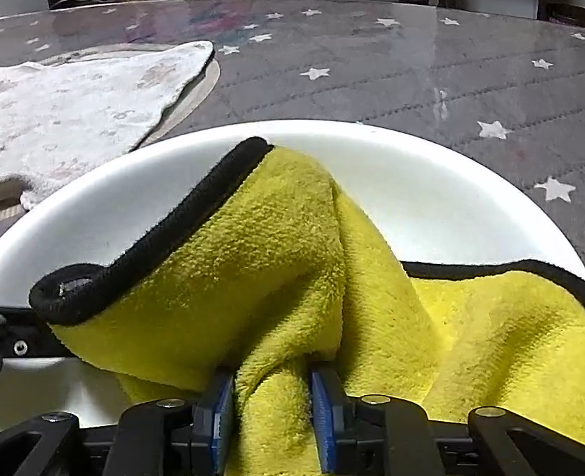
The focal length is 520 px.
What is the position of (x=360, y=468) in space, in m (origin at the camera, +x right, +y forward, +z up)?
(0.013, 0.090, -0.042)

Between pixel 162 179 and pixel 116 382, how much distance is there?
100mm

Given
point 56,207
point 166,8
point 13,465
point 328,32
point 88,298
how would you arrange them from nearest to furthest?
point 13,465
point 88,298
point 56,207
point 328,32
point 166,8

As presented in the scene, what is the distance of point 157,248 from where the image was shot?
11.3 centimetres

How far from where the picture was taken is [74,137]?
36.2cm

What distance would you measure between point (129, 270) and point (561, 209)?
0.740ft

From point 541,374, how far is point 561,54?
1.377ft

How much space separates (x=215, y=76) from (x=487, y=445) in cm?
39.2

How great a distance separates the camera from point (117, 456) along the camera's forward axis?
71 millimetres

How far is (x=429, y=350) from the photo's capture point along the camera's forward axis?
122 mm

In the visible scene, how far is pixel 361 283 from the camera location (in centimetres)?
13.1

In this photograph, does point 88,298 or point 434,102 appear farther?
point 434,102

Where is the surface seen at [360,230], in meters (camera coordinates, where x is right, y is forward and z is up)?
(0.017, 0.135, 0.002)

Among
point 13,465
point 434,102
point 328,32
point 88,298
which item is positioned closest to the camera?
point 13,465

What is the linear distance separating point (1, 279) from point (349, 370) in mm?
144

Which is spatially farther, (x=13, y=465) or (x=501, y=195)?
(x=501, y=195)

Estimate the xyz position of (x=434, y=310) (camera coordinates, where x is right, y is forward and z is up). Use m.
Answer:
(0.036, 0.131, -0.018)

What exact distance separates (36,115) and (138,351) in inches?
14.41

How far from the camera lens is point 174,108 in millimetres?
382

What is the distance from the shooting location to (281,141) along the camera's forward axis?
0.804 ft

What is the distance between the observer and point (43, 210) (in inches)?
8.32

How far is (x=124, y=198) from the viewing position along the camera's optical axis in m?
0.232

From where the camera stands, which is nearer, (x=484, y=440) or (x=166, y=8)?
(x=484, y=440)
